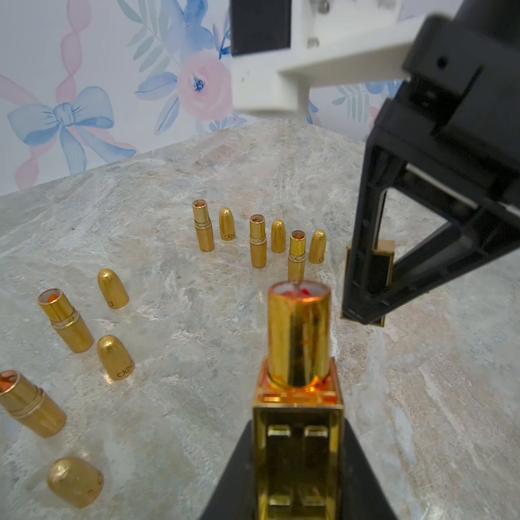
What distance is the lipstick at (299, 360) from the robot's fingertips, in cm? 3.5 cm
